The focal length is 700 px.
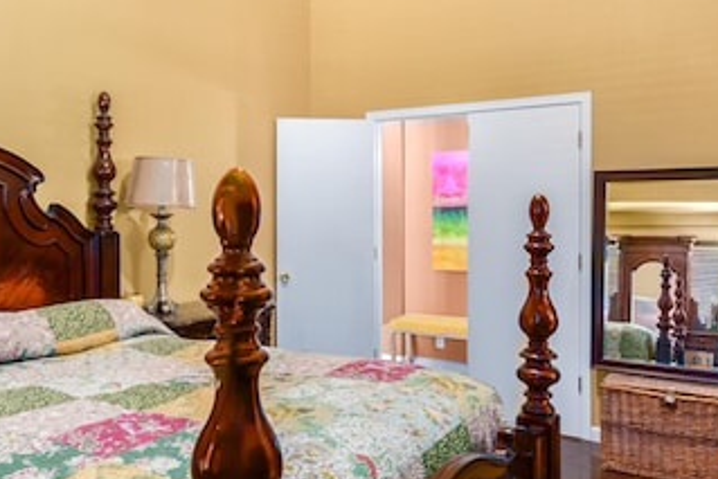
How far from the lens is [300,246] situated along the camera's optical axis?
4514 millimetres

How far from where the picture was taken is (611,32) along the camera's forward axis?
156 inches

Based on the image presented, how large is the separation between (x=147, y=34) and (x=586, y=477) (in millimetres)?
3170

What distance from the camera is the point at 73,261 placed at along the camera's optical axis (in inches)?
124

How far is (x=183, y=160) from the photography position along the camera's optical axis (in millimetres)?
3415

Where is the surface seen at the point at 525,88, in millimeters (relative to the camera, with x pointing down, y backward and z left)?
(-908, -4209, -985)

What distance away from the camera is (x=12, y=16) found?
2.94 m

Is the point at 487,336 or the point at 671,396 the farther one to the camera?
the point at 487,336

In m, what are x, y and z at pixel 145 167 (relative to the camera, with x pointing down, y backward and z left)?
(-0.35, -3.32, 1.04)

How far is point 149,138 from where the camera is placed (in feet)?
11.9

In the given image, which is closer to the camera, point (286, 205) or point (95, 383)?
point (95, 383)

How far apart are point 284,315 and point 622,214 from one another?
2.10 meters

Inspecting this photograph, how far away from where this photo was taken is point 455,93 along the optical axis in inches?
174

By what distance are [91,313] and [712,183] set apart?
309 cm

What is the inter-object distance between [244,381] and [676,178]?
344 centimetres

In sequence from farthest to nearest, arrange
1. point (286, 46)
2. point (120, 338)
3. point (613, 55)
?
point (286, 46), point (613, 55), point (120, 338)

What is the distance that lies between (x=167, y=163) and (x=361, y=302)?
175cm

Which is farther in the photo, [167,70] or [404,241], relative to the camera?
[404,241]

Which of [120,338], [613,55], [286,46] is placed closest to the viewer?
[120,338]

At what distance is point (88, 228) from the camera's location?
10.7ft

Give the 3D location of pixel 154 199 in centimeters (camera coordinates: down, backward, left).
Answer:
(-20, -329, 99)

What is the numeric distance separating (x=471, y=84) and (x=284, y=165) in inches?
51.0

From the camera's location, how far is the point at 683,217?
3.76 m
